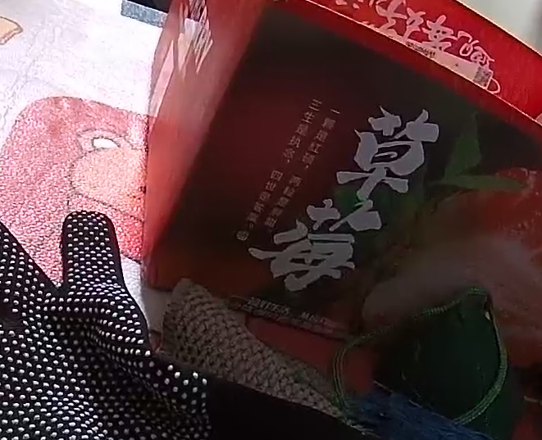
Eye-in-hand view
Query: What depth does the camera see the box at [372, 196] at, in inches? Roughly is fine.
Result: Roughly 9 in.
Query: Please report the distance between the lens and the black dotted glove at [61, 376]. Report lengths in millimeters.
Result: Roughly 185 mm.
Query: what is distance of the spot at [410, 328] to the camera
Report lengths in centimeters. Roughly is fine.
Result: Roughly 26 cm.
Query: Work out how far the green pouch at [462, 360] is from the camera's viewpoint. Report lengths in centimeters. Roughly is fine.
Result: Roughly 23 cm.
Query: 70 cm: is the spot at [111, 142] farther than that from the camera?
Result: No.
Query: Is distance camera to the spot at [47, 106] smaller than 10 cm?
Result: No.
